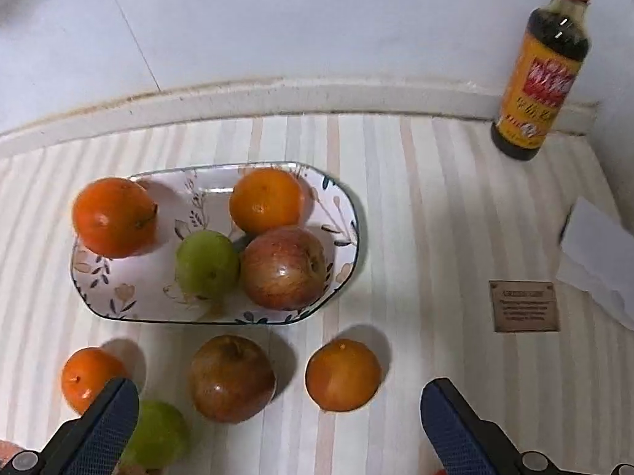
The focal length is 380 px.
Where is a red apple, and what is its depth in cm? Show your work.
Pixel: (282, 268)
Edges: (241, 268), (325, 268)
Span in pixels = 325 - 241 = 84 px
Real span ≈ 6.1 cm
Depth = focal length × real span / span in pixels = 380 × 6.1 / 84 = 27.6 cm
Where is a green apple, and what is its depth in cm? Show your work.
Pixel: (207, 260)
Edges: (207, 230), (207, 298)
Span in pixels = 298 - 230 = 68 px
Real span ≈ 5.4 cm
Depth = focal length × real span / span in pixels = 380 × 5.4 / 68 = 30.2 cm
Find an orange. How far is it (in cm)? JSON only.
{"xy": [115, 218], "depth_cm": 29.5}
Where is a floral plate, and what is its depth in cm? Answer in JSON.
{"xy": [135, 288], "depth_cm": 33.8}
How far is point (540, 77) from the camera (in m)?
0.245
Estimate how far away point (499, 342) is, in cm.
28.3
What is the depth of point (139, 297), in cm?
33.0
